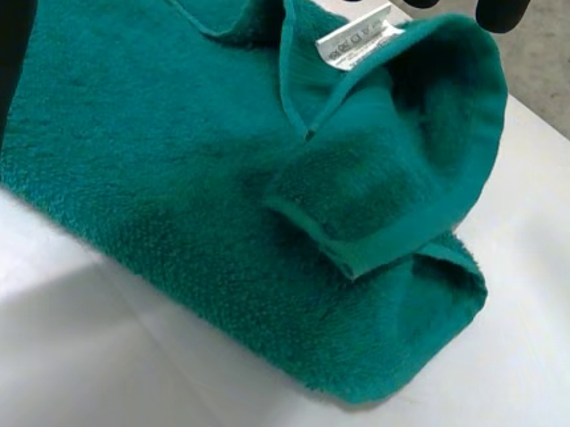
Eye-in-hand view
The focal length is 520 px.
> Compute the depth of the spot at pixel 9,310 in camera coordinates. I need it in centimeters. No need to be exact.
About 17 centimeters
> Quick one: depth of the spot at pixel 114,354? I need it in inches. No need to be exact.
About 7 inches
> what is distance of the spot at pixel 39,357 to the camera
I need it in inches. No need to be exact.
About 6 inches
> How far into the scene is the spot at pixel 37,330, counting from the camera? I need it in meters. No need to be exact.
About 0.17 meters
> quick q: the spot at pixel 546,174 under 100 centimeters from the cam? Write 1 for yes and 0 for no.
1
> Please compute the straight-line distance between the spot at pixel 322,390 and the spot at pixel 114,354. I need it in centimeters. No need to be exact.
About 8 centimeters
